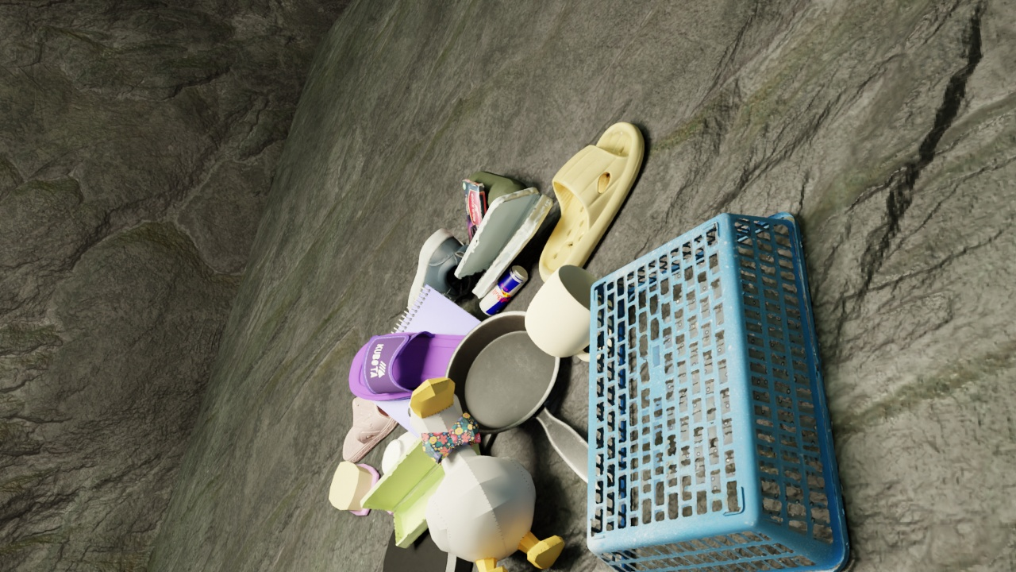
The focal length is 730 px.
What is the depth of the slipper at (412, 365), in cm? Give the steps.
Edges: (350, 390), (463, 336)
True size across the line of sight ≈ 19.3 cm
Apparent size = √((463 - 350)² + (390 - 336)²) = 125 px
Depth = focal length · true size / apparent size = 730 · 19.3 / 125 = 112.7 cm
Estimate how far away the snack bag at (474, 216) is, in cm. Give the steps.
Edges: (462, 180), (470, 244)
True size across the line of sight ≈ 11.1 cm
Apparent size = √((470 - 462)² + (244 - 180)²) = 64 px
Depth = focal length · true size / apparent size = 730 · 11.1 / 64 = 126.6 cm
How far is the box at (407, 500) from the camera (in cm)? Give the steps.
Edges: (363, 507), (424, 445)
True size across the line of sight ≈ 12.6 cm
Apparent size = √((424 - 363)² + (507 - 445)²) = 87 px
Depth = focal length · true size / apparent size = 730 · 12.6 / 87 = 105.7 cm
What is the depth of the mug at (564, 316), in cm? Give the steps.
Edges: (565, 265), (565, 357)
True size across the line of sight ≈ 12.0 cm
Apparent size = 357 - 265 = 92 px
Depth = focal length · true size / apparent size = 730 · 12.0 / 92 = 95.2 cm
